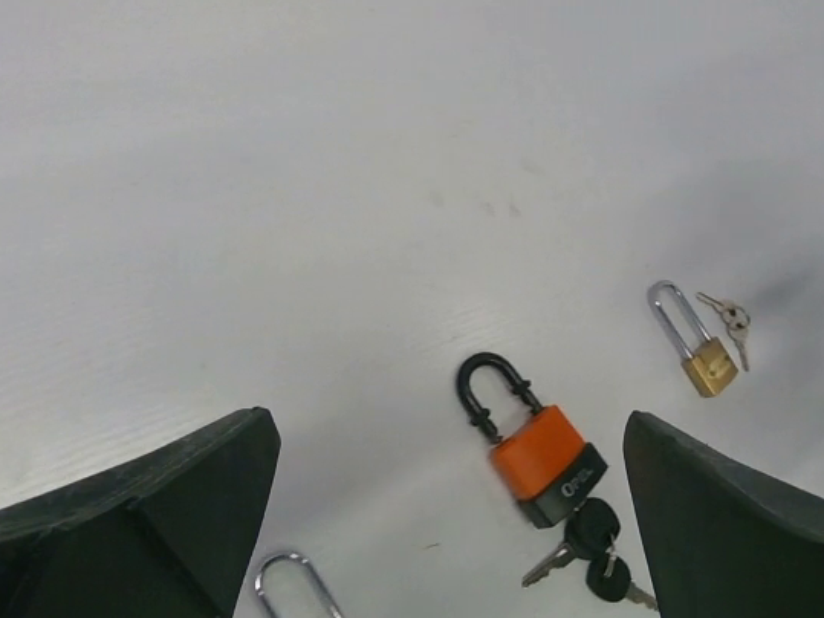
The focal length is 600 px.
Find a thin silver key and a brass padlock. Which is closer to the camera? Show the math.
Thin silver key: pixel (563, 554), depth: about 29.2 cm
Brass padlock: pixel (710, 367), depth: about 35.2 cm
Depths: 29.2 < 35.2
Answer: thin silver key
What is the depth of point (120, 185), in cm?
24.3
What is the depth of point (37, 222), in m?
0.227
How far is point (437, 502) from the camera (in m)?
0.271
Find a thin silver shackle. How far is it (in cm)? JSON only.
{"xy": [292, 556], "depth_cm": 23.9}
